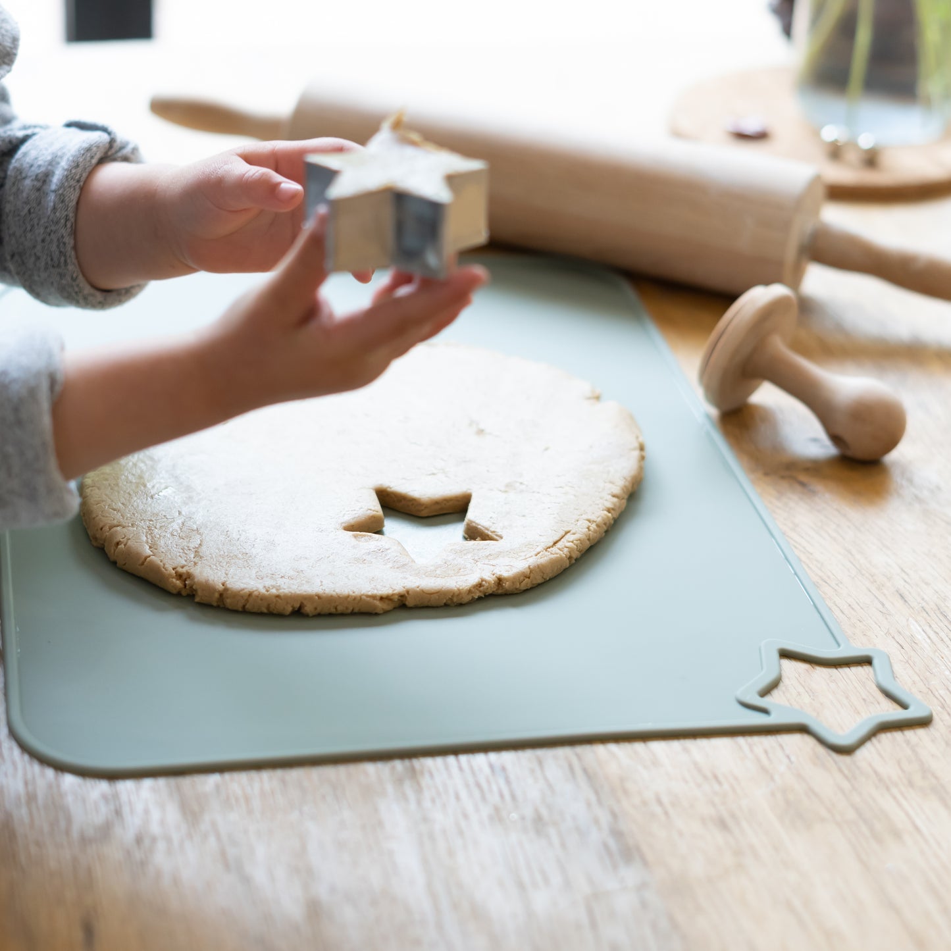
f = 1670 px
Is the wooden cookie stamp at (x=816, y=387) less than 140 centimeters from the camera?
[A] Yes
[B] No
A
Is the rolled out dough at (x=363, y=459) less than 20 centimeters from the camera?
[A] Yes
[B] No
B
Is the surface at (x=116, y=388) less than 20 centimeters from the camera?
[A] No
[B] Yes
A
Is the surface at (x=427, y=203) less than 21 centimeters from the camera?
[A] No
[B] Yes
A
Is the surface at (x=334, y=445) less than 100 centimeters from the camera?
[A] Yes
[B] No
A
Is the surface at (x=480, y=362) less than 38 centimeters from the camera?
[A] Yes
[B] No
B
